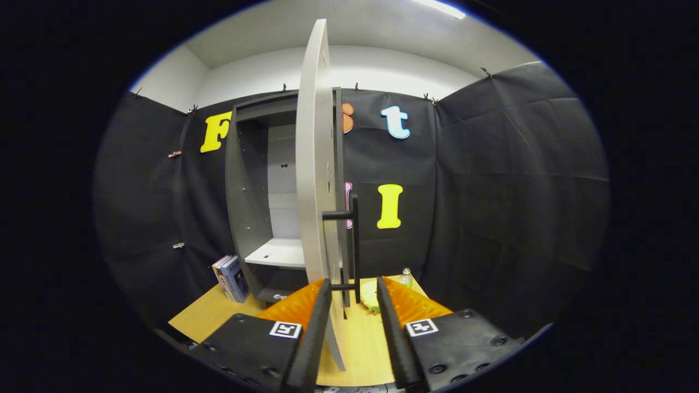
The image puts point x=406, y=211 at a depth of 44.2 centimeters.
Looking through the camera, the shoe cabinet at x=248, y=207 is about 22.9 centimeters away.
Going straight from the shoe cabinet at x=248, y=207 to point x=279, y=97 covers 18.1 centimeters.
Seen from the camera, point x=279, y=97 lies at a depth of 18.0 centimeters.
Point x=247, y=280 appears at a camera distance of 20.1 centimeters.
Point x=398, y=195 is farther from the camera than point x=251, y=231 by 20.2 centimeters.
